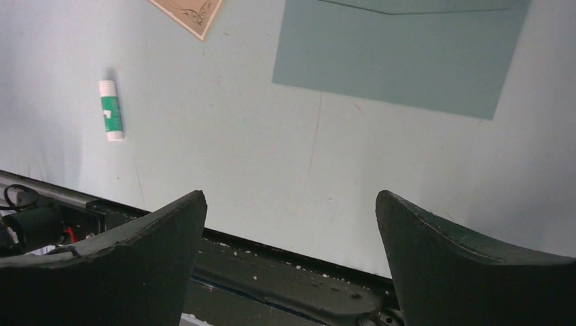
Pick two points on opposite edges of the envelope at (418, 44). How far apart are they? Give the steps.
Real size: about 21.6 cm
Endpoints: (282, 21), (510, 60)
Size in the image = sqrt((510 - 282)^2 + (60 - 21)^2) = 231 px
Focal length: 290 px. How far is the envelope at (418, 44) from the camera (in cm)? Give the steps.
Distance = focal length * real size / size in the image = 290 * 21.6 / 231 = 27.1 cm
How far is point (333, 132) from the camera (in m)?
0.308
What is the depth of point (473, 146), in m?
0.265
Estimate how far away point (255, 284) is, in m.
0.359
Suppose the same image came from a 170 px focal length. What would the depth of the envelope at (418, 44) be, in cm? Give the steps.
Distance = focal length * real size / size in the image = 170 * 21.6 / 231 = 15.9 cm
